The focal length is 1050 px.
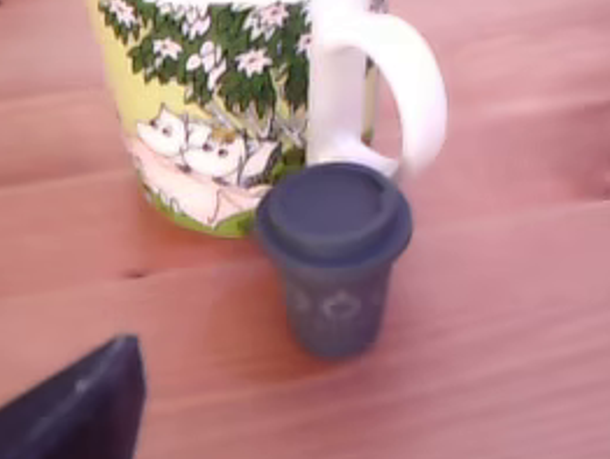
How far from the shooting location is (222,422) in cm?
24.9

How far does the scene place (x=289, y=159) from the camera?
0.28 metres

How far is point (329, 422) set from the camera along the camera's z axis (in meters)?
0.25

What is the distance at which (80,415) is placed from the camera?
0.364 ft

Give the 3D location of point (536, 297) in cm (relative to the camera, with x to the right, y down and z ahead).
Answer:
(6.1, 1.8, 27.4)

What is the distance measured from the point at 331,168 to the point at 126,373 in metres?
0.13

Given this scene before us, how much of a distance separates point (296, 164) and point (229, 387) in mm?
61

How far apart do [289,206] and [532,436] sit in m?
0.08

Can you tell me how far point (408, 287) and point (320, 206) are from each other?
0.05 metres

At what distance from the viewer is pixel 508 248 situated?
0.29 metres

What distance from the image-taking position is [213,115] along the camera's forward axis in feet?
0.87

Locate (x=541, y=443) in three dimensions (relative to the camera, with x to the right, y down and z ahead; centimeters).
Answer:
(5.3, 4.8, 24.0)

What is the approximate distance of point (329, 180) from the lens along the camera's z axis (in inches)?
9.71

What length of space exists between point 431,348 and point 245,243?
0.06m

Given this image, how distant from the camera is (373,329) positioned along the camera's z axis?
0.852 feet

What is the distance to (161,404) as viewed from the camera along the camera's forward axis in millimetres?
254

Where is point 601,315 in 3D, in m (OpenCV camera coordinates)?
(0.076, 0.022, 0.268)
